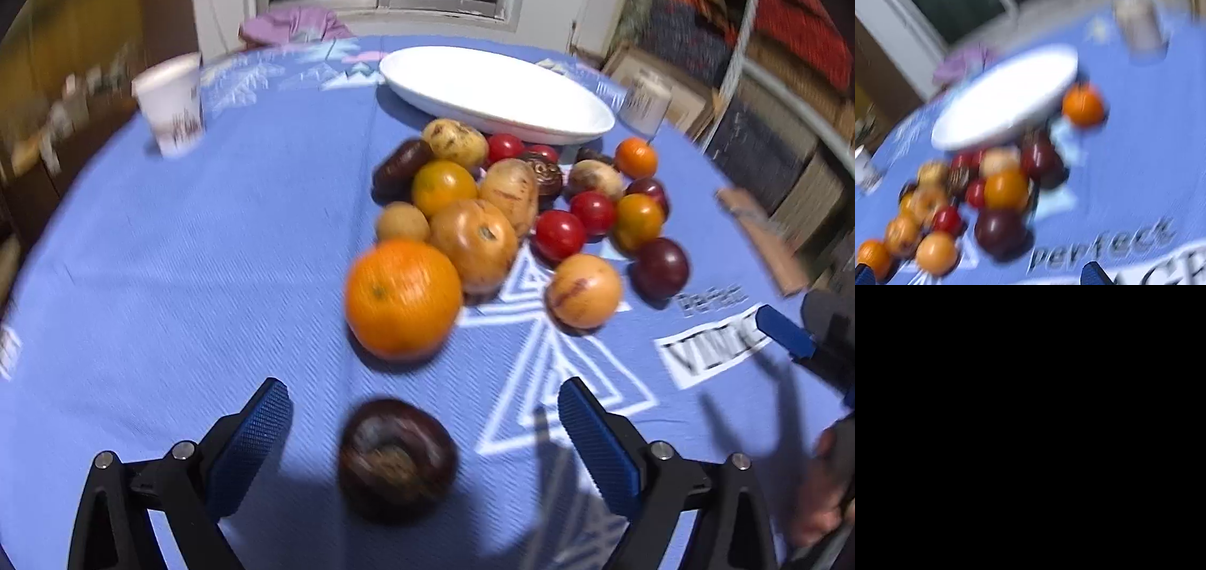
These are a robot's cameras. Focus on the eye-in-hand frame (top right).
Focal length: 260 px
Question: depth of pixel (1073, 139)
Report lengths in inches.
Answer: Around 10.2in.

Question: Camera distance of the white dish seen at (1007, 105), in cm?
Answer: Around 40.6cm.

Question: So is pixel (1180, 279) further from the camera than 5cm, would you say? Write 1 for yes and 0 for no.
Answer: 1

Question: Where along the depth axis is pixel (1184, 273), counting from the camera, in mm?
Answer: Around 107mm.

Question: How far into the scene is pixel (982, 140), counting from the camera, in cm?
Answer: Around 28.8cm.

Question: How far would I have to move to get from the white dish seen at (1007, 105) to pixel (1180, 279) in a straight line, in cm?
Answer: Around 34.6cm.

